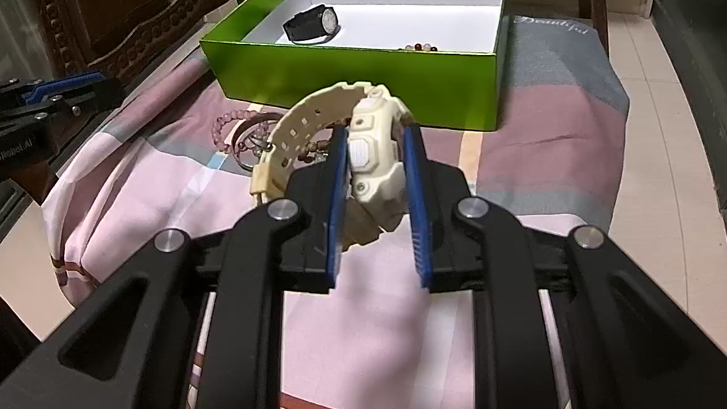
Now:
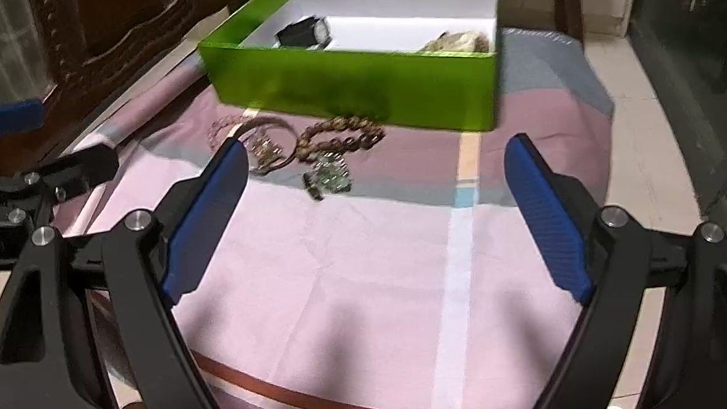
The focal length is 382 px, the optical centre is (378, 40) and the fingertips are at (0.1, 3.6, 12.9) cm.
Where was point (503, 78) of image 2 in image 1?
[513, 71]
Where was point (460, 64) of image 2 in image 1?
[462, 62]
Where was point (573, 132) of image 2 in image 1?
[582, 131]
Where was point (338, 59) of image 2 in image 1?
[340, 55]
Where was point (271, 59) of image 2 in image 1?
[274, 55]
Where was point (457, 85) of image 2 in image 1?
[462, 81]
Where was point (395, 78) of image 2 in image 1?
[400, 73]
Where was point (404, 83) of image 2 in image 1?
[409, 78]
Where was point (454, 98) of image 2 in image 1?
[460, 94]
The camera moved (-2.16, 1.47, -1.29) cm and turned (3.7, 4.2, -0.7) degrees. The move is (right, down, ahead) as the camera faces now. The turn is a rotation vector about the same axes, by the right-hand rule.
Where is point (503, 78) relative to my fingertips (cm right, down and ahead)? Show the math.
Match in image 1: (513, 71)
Lens distortion: small
Without the rotation = (513, 71) rotated by (-3.7, -4.2, 0.7) degrees = (483, 96)
Shift in x = 483 − 503 = -20 px
Pixels from centre = 483 − 378 = 105 px
Depth = (focal length × move right − pixels from centre × move ahead) / shift = (382 × (-2.16) − 105 × (-1.29)) / (-20) = (-825.12 − (-135.45)) / (-20) = -689.67 / (-20) = 34.5 cm
Right of the camera ≈ 11.8 cm
Down from the camera ≈ 3.6 cm
Offset = (right, down, depth) − fingertips = (11.8, 3.6, 34.5) − (0.1, 3.6, 12.9) = (11.7, 0.0, 21.6) cm
Would closing now pinch that exact spot? no
